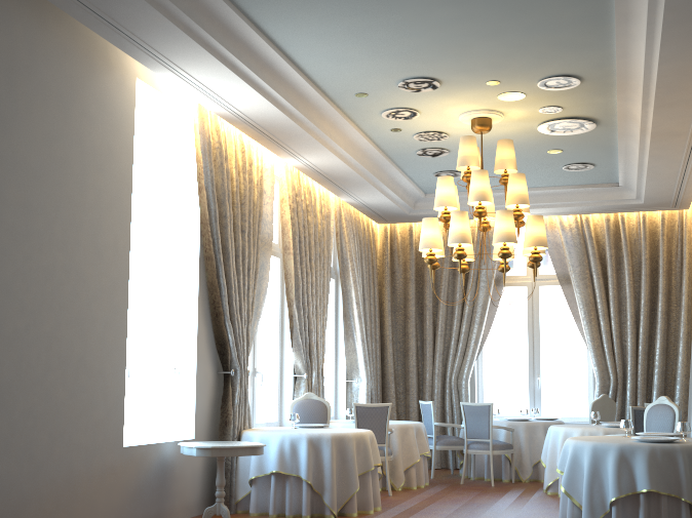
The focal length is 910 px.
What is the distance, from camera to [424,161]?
40.3 ft

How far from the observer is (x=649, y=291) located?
14085mm

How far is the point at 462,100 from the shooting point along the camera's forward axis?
381 inches

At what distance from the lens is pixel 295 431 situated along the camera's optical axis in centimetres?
936

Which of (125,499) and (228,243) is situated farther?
(228,243)

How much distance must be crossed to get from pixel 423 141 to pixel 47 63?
5324 mm

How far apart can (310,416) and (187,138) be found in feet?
11.9

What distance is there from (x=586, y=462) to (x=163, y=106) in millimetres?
5255

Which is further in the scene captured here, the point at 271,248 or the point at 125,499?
the point at 271,248

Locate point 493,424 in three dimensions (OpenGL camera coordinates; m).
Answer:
(2.10, -2.35, -12.93)

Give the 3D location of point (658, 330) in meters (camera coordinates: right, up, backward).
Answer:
(4.77, -1.10, -13.92)

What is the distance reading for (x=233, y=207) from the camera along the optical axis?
993 centimetres

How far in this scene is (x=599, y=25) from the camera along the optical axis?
25.2ft

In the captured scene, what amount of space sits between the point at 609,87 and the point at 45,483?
647 centimetres

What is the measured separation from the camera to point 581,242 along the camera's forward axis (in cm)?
1450

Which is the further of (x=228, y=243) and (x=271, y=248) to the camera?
(x=271, y=248)

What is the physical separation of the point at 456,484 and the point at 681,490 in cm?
496

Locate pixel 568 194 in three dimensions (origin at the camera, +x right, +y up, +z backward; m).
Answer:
(3.37, 0.98, -13.85)

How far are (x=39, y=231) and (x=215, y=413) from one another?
3463 mm

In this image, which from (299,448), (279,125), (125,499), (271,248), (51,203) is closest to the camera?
(51,203)

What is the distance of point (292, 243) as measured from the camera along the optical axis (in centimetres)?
1145

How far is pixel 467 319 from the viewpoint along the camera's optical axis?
14774mm

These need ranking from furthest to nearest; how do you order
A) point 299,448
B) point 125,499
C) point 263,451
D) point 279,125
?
point 279,125 > point 299,448 > point 263,451 > point 125,499
